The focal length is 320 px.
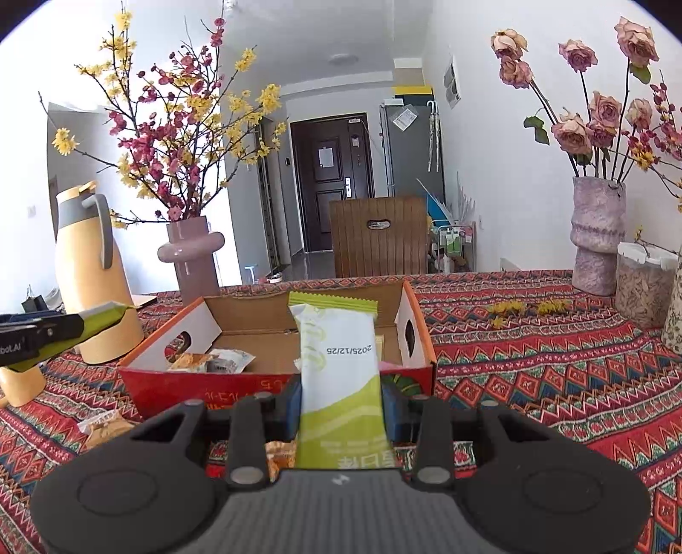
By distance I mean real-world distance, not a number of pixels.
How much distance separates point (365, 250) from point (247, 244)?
7.116 feet

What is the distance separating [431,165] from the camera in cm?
278.4

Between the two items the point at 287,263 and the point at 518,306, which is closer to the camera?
the point at 518,306

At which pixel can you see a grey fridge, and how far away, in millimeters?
(409, 149), 2759 millimeters

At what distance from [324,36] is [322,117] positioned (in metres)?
1.601

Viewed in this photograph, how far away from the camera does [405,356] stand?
371 mm

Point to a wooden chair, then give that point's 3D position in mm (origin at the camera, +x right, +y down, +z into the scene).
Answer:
(380, 239), at (152, -271, 1238)

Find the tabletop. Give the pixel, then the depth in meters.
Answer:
(554, 362), 0.324 meters

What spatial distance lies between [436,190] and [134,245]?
3.194 m

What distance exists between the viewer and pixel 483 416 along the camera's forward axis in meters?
0.081

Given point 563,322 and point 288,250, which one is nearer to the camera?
point 563,322

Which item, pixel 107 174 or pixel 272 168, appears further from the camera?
pixel 272 168

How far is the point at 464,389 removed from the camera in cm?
31.4

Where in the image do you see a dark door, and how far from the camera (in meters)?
(333,179), 4.617 meters

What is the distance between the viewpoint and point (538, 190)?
98.0 centimetres

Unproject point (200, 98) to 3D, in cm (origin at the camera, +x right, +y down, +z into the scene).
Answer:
(-22.6, -33.3, 38.8)

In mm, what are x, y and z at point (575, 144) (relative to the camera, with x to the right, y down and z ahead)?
(372, -260, 352)

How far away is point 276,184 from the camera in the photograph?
3.744m

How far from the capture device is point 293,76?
353.2 centimetres

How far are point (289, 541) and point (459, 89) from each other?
2386 millimetres

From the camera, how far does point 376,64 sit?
318.9 cm
